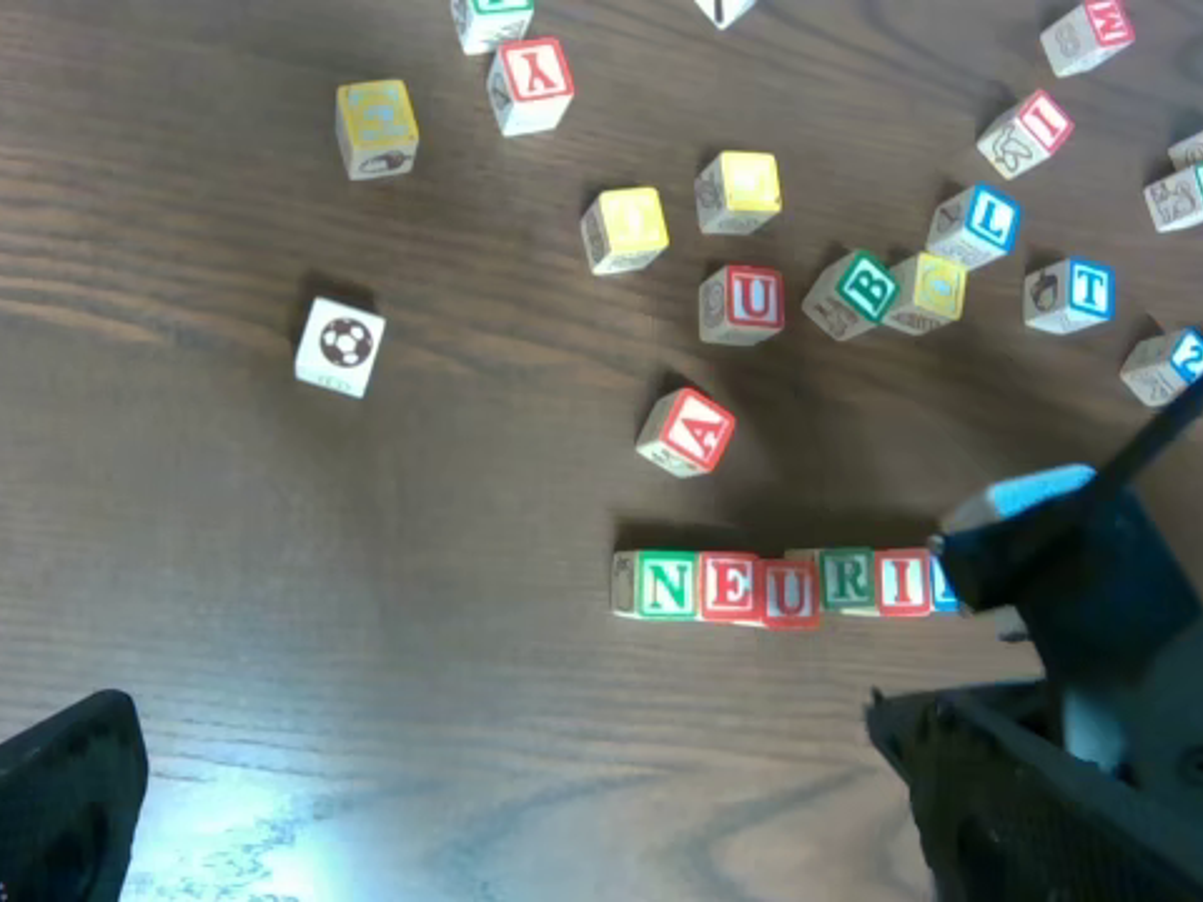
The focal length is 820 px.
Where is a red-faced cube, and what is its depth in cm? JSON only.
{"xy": [740, 296], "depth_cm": 38.8}
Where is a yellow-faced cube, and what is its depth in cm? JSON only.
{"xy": [622, 224], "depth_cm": 37.8}
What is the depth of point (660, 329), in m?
0.409
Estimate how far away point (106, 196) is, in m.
0.353
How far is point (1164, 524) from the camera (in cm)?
47.0
